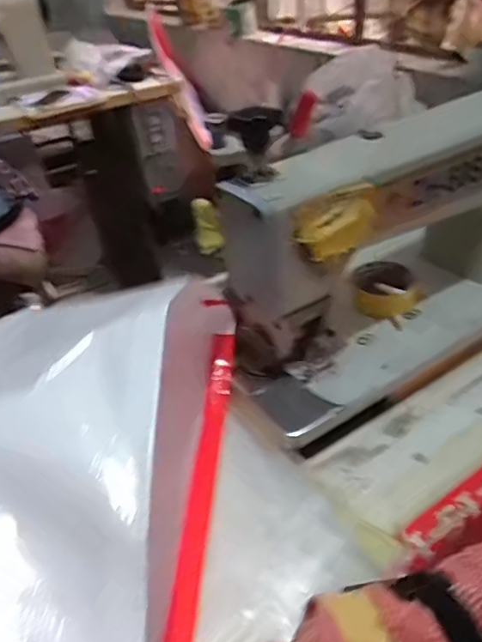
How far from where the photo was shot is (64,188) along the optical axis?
96.57 inches

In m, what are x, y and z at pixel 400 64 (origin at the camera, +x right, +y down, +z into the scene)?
(0.516, -0.814, 1.760)

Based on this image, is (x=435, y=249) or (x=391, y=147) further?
(x=391, y=147)

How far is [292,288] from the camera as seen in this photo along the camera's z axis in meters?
0.513

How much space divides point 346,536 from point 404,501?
0.087 meters

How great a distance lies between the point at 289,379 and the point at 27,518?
1.079ft

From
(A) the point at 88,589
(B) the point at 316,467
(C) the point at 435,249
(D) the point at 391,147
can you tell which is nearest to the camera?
(A) the point at 88,589

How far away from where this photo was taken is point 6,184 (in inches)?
59.63

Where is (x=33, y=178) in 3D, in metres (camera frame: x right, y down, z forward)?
(-0.797, -0.542, 2.180)

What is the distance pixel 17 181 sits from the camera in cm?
154.0

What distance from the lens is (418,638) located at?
0.868 feet

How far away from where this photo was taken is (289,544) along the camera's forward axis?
424 millimetres

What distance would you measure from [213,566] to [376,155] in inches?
25.20

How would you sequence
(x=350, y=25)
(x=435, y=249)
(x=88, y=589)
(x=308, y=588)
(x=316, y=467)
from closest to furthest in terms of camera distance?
1. (x=88, y=589)
2. (x=308, y=588)
3. (x=316, y=467)
4. (x=435, y=249)
5. (x=350, y=25)

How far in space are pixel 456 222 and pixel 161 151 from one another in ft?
5.248

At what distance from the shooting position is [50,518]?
0.278 m

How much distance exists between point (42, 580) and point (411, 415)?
0.415 m

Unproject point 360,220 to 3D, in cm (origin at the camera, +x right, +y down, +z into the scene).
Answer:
(10.8, -8.9, 48.2)

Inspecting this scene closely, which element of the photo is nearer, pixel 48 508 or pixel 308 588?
pixel 48 508

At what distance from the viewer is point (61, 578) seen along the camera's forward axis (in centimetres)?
26.6

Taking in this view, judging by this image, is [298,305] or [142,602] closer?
[142,602]

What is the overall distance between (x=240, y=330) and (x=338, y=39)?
81.14 inches

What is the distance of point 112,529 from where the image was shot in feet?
0.912
